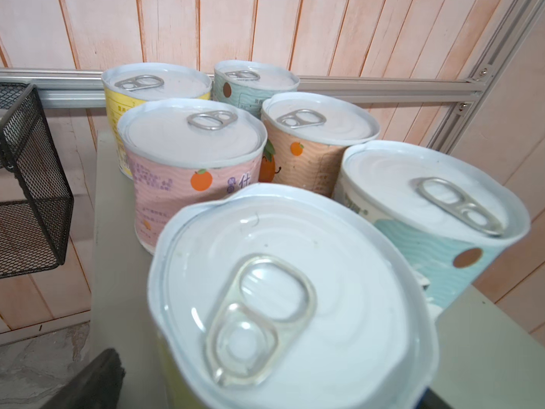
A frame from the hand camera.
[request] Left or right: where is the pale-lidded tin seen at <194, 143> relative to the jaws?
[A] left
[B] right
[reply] A
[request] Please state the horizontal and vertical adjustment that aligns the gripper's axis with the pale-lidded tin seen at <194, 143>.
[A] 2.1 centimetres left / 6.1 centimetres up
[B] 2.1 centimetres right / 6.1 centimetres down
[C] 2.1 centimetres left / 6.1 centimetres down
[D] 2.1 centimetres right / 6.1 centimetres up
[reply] A
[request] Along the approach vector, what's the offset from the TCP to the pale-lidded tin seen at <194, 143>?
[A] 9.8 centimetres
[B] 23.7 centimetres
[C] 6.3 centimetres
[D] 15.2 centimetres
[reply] C
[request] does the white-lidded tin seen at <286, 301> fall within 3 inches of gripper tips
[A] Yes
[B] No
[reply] A
